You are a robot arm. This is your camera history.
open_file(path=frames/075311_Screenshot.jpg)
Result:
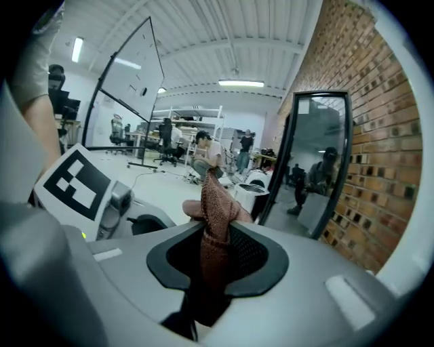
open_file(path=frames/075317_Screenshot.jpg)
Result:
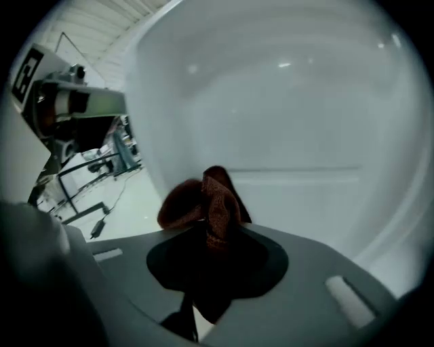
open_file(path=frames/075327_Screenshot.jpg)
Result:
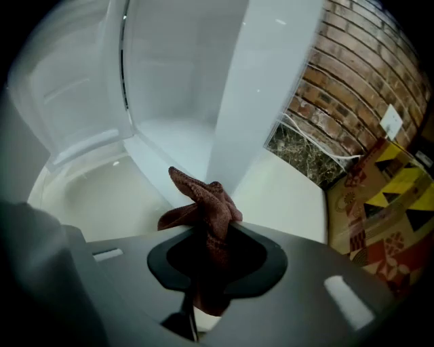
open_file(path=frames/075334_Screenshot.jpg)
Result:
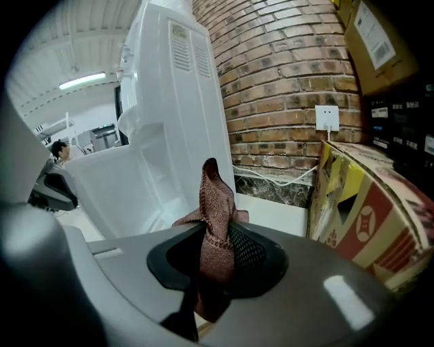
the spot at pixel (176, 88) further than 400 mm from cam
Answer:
Nope.
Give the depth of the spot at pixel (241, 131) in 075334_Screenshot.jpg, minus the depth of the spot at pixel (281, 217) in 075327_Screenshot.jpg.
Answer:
258 mm.
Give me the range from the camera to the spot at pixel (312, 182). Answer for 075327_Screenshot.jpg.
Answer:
About 325 mm.
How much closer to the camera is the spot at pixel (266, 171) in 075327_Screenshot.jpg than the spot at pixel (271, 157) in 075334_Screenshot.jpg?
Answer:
113 mm.
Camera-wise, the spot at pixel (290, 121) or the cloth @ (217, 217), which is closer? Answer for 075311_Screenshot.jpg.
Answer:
The cloth @ (217, 217).
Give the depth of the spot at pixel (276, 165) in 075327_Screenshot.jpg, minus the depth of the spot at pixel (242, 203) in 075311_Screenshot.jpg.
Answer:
-416 mm.
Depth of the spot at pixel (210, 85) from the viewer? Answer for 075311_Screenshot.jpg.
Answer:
About 2973 mm.
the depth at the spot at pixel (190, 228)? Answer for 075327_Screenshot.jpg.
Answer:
About 83 mm.
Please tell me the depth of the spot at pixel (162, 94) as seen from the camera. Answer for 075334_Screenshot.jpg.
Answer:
About 171 mm.
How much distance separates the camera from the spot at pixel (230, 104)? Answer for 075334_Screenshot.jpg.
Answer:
About 447 mm.
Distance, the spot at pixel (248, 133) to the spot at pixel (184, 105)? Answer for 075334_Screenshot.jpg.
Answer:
About 324 mm.
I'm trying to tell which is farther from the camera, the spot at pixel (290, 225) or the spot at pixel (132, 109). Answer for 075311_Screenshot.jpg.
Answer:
The spot at pixel (132, 109).
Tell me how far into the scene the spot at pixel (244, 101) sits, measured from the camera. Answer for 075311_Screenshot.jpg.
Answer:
About 3161 mm.
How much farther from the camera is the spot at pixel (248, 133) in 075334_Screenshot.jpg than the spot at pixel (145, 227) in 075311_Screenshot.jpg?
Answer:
329 mm.
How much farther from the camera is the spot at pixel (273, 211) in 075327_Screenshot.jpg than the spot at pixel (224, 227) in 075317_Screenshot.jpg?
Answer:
135 mm.
